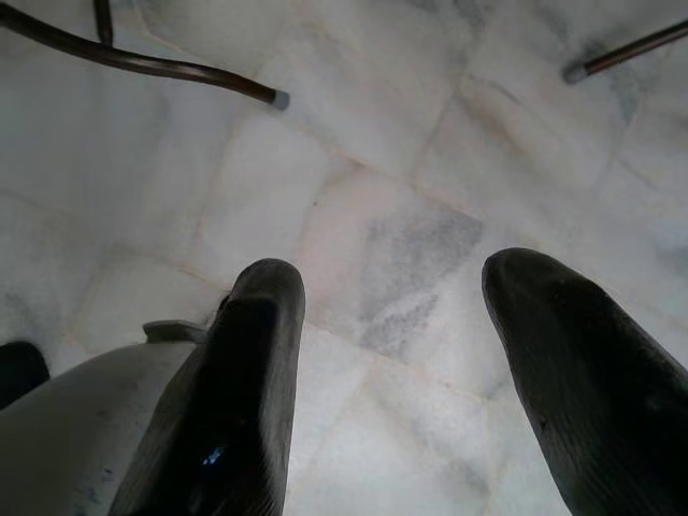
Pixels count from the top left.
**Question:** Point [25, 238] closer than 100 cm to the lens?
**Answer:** Yes

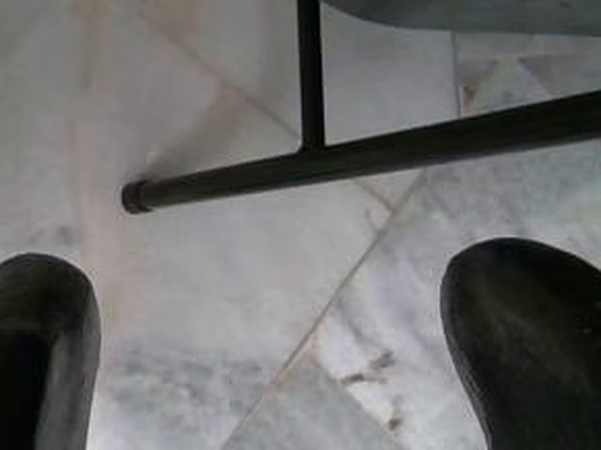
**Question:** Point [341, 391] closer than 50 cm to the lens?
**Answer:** No

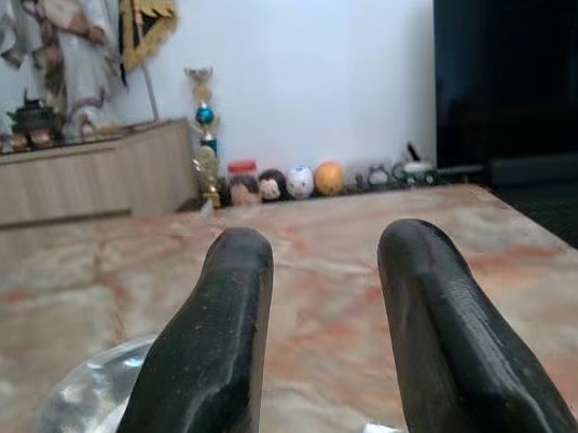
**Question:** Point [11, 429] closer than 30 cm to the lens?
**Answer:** No

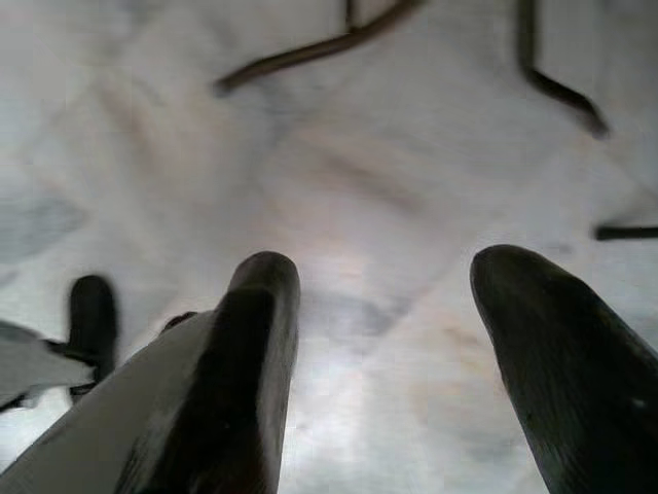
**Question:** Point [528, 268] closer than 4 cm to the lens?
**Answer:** No

